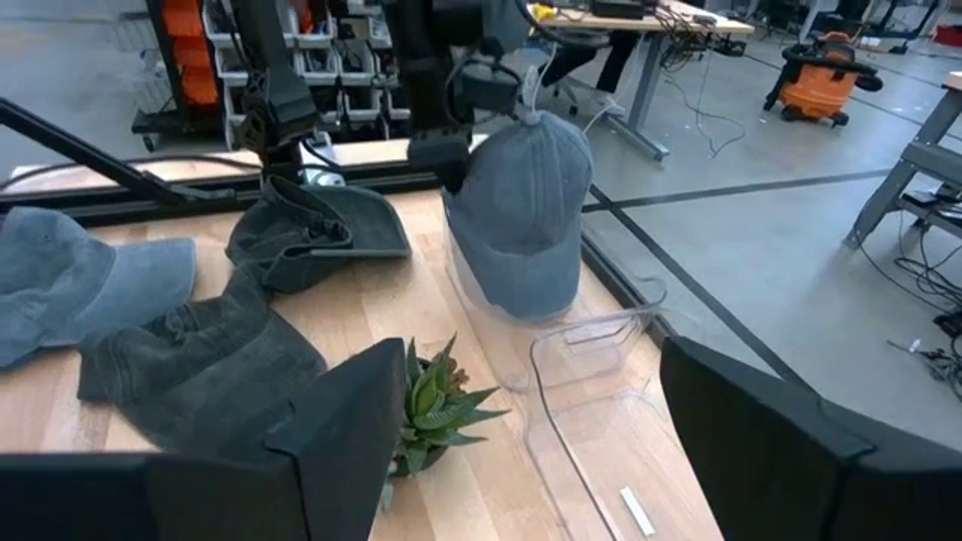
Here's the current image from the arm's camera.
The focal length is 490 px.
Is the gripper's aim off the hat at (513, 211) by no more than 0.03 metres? no
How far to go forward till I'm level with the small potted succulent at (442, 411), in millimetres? Approximately 205 millimetres.
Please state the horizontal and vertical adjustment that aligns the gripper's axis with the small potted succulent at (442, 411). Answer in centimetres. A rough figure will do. Move 4 centimetres left and 17 centimetres down.
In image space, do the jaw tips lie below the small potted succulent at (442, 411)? No.
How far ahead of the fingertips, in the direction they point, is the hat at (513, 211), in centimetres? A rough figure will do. The hat at (513, 211): 33 centimetres.
